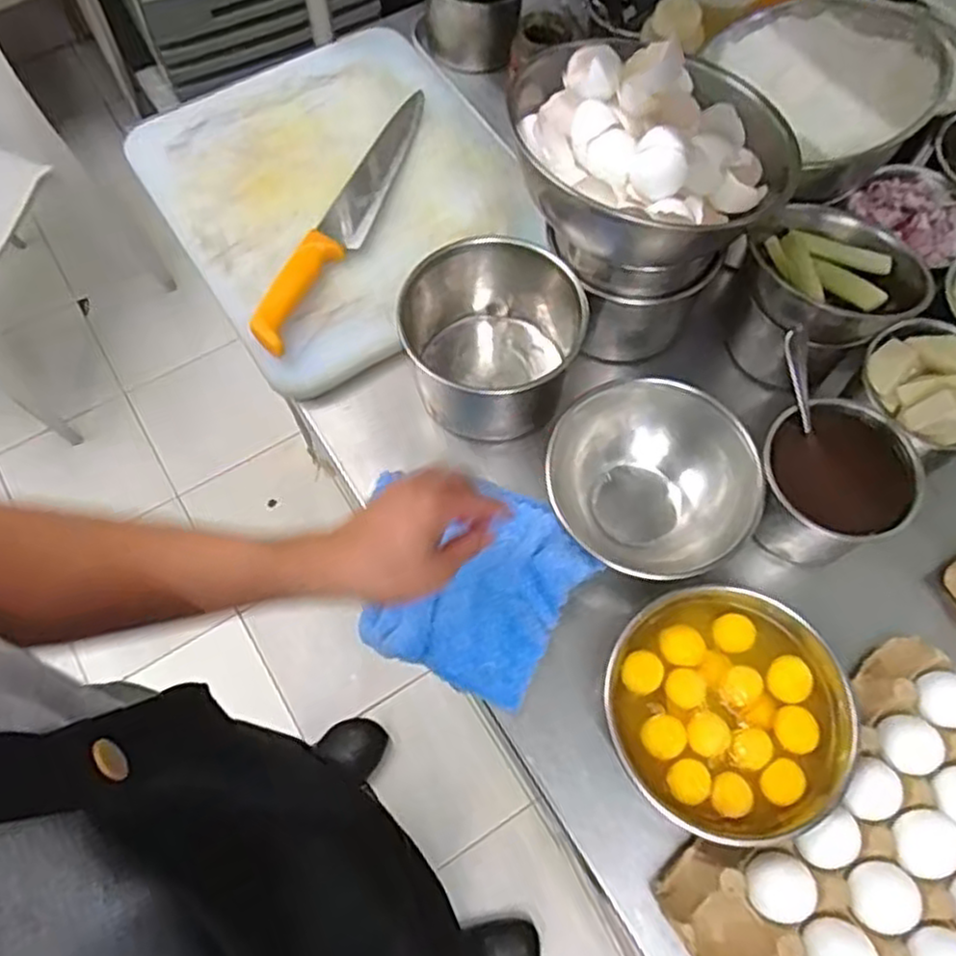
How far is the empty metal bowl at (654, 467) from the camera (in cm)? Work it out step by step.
Opposite edges: (544, 479), (764, 479)
Actual size across the view ≈ 18.3 cm
Size in the image = 764 − 544 = 220 px
Focal length ≈ 730 px
Depth = focal length × actual size / size in the image = 730 × 18.3 / 220 = 60.7 cm
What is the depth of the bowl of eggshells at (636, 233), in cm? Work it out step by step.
Opposite edges: (516, 152), (800, 152)
Actual size across the view ≈ 22.5 cm
Size in the image = 800 − 516 = 284 px
Depth = focal length × actual size / size in the image = 730 × 22.5 / 284 = 57.8 cm
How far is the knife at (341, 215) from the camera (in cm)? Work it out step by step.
Opposite edges: (423, 107), (255, 339)
Actual size across the view ≈ 28.4 cm
Size in the image = √((423 − 255)² + (339 − 107)²) = 286 px
Depth = focal length × actual size / size in the image = 730 × 28.4 / 286 = 72.5 cm
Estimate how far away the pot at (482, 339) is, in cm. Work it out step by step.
Opposite edges: (493, 236), (493, 442)
Actual size across the view ≈ 18.4 cm
Size in the image = 442 − 236 = 206 px
Depth = focal length × actual size / size in the image = 730 × 18.4 / 206 = 65.2 cm
